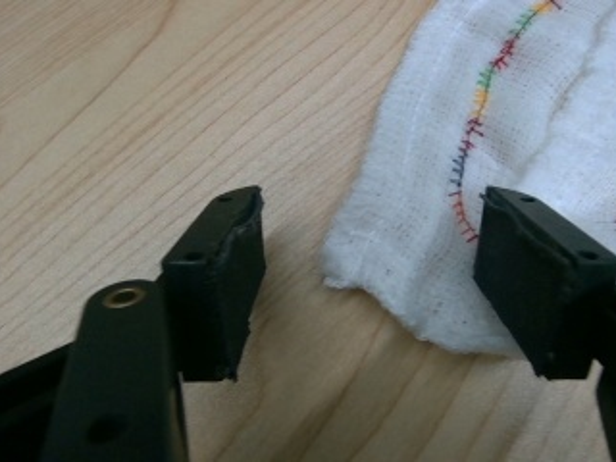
> Where along the depth axis is the surface at (426, 222), counting from the camera? Answer in a sentence.
The surface at (426, 222) is at a depth of 10.7 cm.
> farther from camera: the surface at (268, 320) than the surface at (551, 255)?
Yep
> Need depth of the surface at (226, 230) from the camera. Answer in a sentence.
In camera coordinates, the surface at (226, 230) has a depth of 7.8 cm.
> In this picture, how far from the camera is the surface at (230, 162)? Answer in a sentence.
The distance from the camera to the surface at (230, 162) is 11.8 cm.
